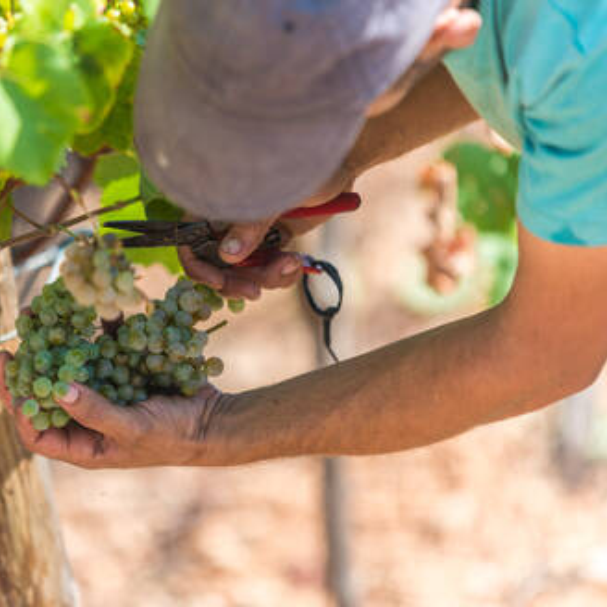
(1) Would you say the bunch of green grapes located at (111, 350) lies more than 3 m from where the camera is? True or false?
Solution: false
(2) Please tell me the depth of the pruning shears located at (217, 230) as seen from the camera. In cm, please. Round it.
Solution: approximately 124 cm
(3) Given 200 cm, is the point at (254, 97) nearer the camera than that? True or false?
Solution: true
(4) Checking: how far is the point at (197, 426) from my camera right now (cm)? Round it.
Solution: approximately 124 cm
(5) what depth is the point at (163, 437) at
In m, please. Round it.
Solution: approximately 1.21 m
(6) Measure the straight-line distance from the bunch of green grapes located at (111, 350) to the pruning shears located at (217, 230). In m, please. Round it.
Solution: approximately 0.13 m
